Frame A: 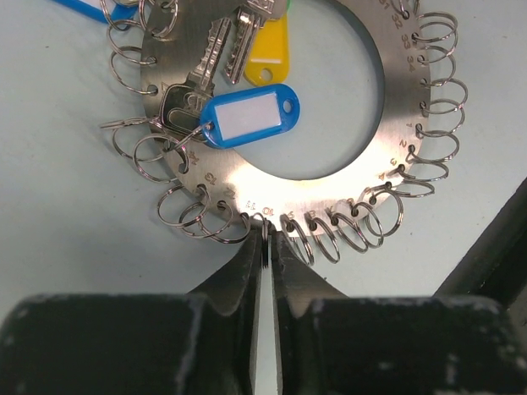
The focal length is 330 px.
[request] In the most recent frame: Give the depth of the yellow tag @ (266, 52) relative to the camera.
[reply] 6.0in.
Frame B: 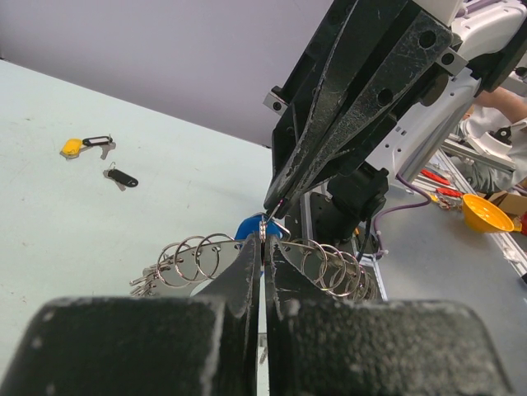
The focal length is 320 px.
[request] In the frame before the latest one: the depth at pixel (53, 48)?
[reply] 5.3in.
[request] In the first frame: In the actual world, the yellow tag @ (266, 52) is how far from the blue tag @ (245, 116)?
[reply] 1.3in.
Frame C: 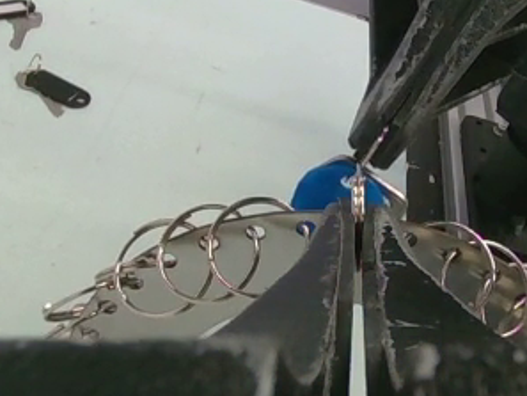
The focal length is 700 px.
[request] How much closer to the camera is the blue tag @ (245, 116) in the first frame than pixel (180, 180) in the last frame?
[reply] 13.7in.
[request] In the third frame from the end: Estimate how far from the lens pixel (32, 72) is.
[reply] 5.2in.
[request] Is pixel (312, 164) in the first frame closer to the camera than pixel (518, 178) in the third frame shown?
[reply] Yes.
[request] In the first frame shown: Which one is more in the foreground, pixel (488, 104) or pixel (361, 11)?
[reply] Pixel (361, 11).
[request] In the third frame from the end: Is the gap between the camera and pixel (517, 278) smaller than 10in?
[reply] Yes.
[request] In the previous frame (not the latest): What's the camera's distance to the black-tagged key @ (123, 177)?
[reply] 19.9in.
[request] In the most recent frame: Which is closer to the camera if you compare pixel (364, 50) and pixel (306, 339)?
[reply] Pixel (306, 339).
